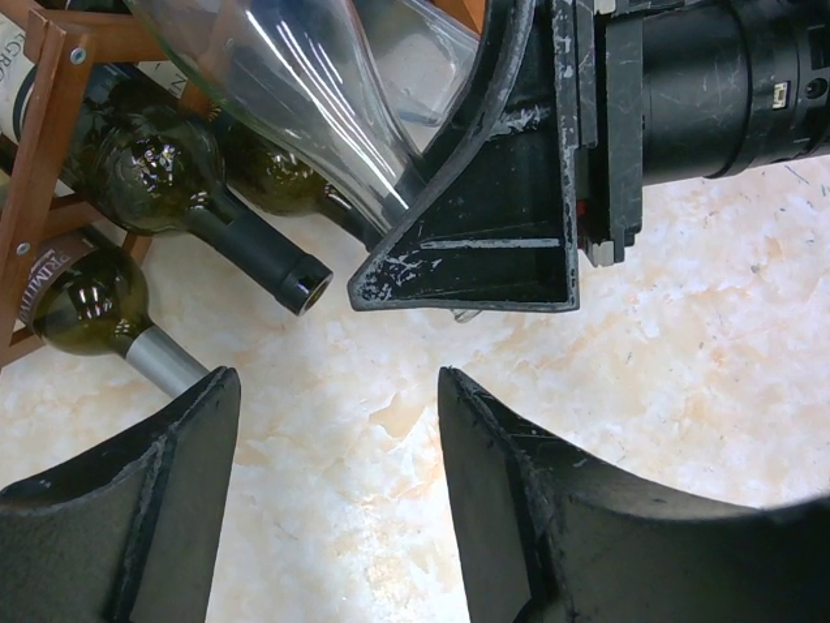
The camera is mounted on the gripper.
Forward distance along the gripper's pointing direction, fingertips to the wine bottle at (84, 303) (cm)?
roughly 13.8 centimeters
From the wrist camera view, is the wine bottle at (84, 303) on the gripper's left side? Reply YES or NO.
YES
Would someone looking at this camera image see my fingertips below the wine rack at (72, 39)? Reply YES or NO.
YES
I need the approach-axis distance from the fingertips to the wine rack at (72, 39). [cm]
roughly 14.8 centimeters
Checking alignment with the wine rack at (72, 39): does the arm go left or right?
left
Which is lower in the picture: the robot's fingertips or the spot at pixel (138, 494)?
the spot at pixel (138, 494)
